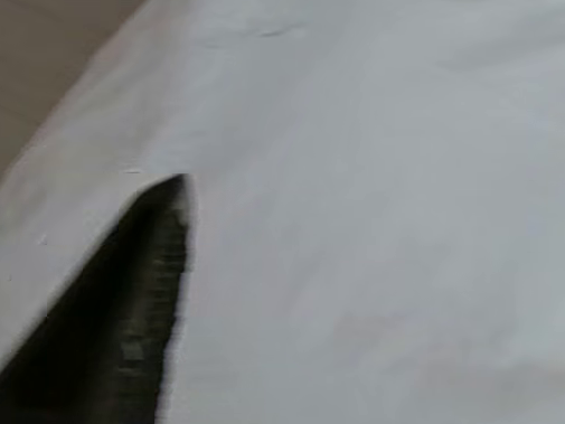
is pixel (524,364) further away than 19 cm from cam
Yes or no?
Yes.
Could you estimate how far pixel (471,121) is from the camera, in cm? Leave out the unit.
43.0
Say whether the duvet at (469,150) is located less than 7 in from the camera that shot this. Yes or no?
No.
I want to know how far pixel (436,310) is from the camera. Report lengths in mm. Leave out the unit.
370
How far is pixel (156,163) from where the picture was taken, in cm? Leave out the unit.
42.4
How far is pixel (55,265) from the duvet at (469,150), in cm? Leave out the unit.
24.2
